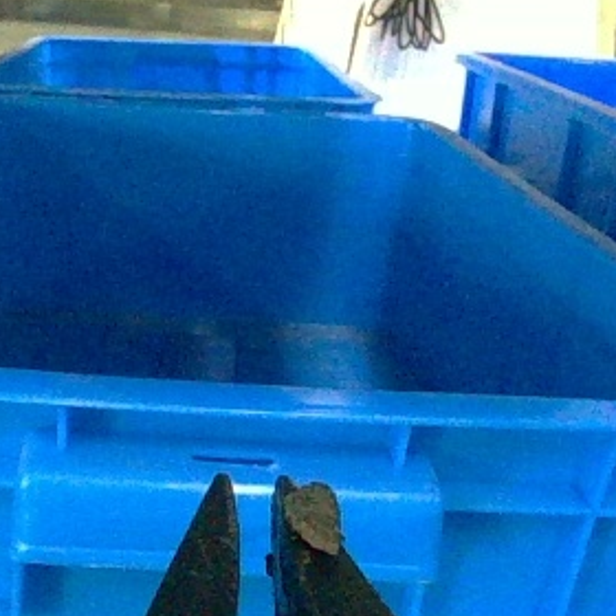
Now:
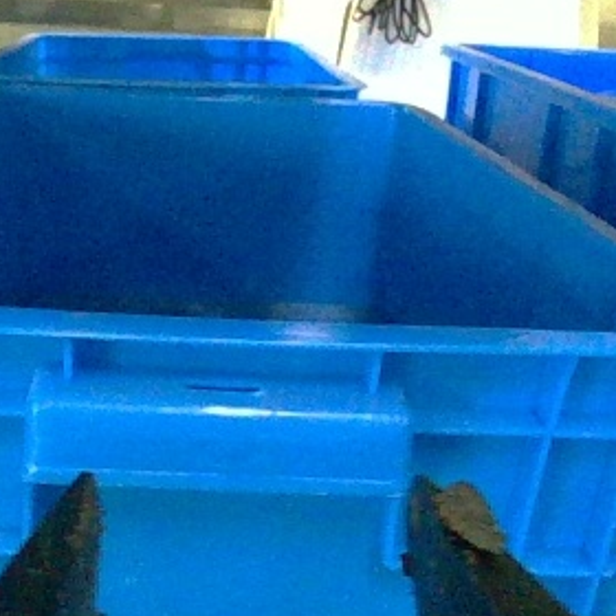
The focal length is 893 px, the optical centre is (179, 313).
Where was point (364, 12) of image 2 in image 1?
[376, 16]
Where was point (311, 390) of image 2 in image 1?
[331, 464]
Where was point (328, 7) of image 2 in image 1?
[340, 11]
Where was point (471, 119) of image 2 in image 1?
[487, 131]
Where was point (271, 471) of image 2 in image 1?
hidden
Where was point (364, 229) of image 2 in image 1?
[377, 249]
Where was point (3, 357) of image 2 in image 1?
out of view
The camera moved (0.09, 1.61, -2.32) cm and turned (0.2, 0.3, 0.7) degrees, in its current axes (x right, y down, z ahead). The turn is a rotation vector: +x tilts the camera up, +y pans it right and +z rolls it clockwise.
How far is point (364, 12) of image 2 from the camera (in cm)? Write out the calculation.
In image 1: (376, 16)
Lens distortion: small
Without the rotation = (376, 16) rotated by (-0.2, -0.3, -0.7) degrees = (367, 17)
Shift in y = 17 - 12 = 5 px, too small to triangulate
Estimated depth ≈ 128.7 cm
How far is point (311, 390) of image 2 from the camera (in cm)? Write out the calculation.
In image 1: (331, 464)
Lens distortion: small
Without the rotation = (331, 464) rotated by (-0.2, -0.3, -0.7) degrees = (328, 465)
Shift in y = 465 - 390 = 75 px
Pixels from centre = 465 - 313 = 152 px
Depth = (focal length * move down - pixels from centre * move ahead) / shift = (893 * 1.61 - 152 * (-2.32)) / 75 = (1437.73 - (-352.64)) / 75 = 1790.37 / 75 = 23.9 cm
